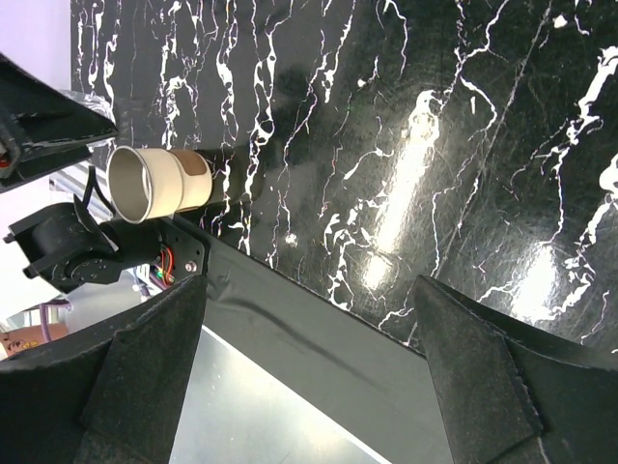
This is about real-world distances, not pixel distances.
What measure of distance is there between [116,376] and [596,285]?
0.279m

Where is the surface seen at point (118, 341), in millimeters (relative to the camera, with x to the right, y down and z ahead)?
(-44, 24, 84)

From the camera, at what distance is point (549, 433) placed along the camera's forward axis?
67 millimetres

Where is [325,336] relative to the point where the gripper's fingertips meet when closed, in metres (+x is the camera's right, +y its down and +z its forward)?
(0.015, 0.080, 0.224)

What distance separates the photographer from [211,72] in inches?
15.54

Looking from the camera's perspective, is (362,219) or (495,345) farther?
(362,219)

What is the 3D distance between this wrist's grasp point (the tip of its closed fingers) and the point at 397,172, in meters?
0.184

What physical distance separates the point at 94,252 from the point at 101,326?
0.345 metres

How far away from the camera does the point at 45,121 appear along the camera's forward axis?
0.869 feet

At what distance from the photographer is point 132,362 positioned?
8.9cm

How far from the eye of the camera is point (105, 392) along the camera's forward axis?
3.03 inches

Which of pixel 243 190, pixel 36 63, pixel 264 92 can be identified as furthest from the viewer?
pixel 36 63

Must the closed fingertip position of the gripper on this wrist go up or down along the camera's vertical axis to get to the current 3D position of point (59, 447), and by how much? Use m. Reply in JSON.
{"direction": "down", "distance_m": 0.017}

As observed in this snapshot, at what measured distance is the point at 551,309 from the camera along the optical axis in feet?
0.853

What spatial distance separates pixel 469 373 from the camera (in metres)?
0.099

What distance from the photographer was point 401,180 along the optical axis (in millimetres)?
303

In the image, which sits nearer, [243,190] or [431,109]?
[431,109]

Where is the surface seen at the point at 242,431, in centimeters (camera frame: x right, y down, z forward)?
(-8.9, 24.8, 47.7)

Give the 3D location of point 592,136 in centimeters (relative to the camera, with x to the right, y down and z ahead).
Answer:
(17.2, -6.1, 23.0)

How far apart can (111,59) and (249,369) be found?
17.12 inches

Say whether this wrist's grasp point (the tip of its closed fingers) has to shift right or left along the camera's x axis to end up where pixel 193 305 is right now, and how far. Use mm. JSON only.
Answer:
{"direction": "left", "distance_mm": 41}

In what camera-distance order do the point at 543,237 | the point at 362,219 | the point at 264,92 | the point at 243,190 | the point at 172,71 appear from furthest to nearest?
the point at 172,71
the point at 243,190
the point at 264,92
the point at 362,219
the point at 543,237

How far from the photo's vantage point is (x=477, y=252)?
281mm

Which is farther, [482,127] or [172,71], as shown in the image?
[172,71]

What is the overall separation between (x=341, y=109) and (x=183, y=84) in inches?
8.15

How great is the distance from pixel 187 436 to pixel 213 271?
0.931ft

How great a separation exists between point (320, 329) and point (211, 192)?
0.194 metres
